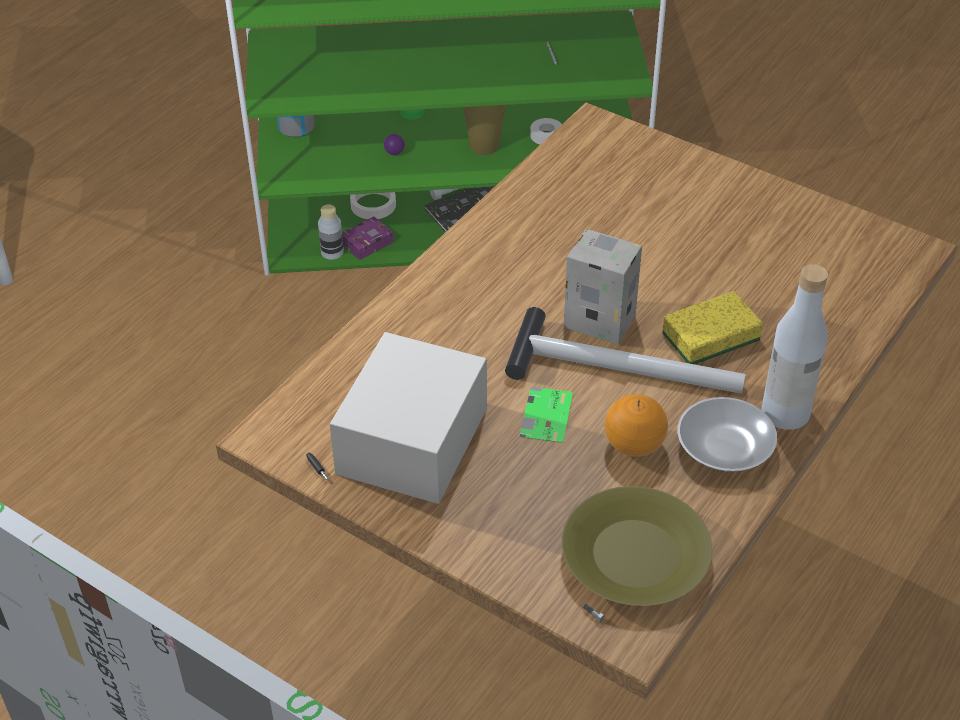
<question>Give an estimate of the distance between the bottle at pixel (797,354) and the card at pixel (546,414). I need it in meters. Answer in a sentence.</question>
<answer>The distance from the bottle at pixel (797,354) to the card at pixel (546,414) is 0.32 m.</answer>
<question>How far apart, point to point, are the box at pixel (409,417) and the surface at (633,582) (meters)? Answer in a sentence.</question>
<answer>Taking depth into account, the box at pixel (409,417) and the surface at (633,582) are 0.32 m apart.</answer>
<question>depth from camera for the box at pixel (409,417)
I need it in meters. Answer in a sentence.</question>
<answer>The depth of the box at pixel (409,417) is 1.73 m.</answer>
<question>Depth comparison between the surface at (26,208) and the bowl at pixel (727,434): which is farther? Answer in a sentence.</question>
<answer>Of the surface at (26,208) and the bowl at pixel (727,434), the more distant from the viewpoint is the surface at (26,208).</answer>
